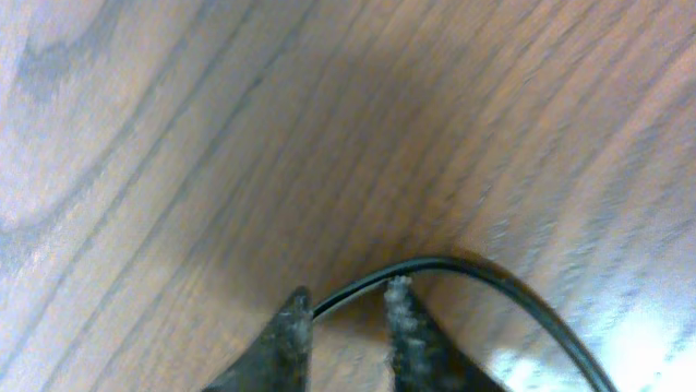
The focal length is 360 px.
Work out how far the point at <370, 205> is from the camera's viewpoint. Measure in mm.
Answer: 95 millimeters.
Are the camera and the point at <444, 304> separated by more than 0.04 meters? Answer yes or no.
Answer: Yes.
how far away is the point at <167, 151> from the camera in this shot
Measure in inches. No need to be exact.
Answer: 4 inches.
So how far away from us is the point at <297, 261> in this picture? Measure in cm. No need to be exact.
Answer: 10 centimeters.
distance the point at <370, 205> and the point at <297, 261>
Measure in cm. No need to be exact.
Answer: 3 centimeters.
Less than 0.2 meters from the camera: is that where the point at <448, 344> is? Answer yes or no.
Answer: Yes.
